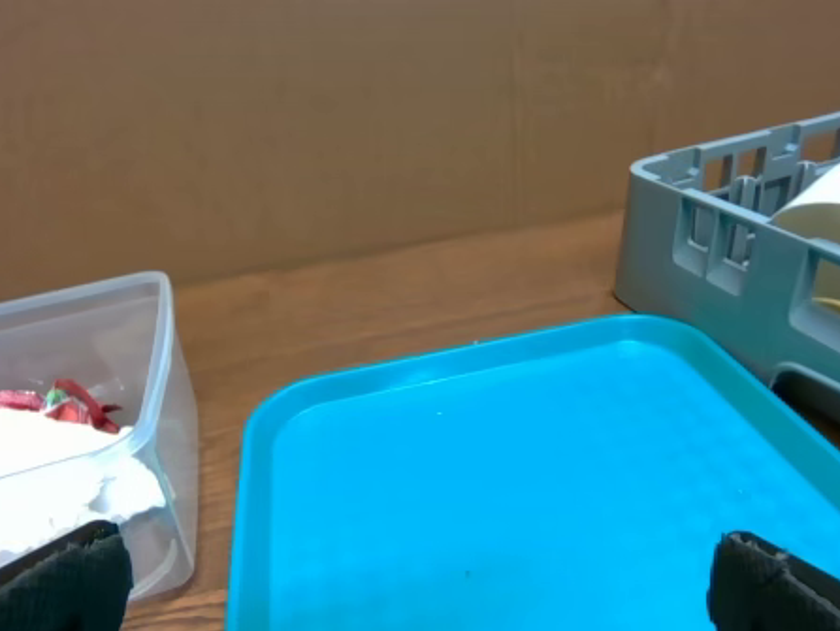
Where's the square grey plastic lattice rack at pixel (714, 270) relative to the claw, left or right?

right

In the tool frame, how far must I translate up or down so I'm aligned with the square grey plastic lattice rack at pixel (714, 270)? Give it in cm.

5.8 cm down

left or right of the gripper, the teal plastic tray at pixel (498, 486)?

right

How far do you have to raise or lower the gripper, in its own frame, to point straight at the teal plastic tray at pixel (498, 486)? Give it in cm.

14.4 cm down

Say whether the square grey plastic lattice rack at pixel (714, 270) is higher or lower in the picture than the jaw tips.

higher

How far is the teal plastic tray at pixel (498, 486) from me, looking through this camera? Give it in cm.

approx. 32.8 cm

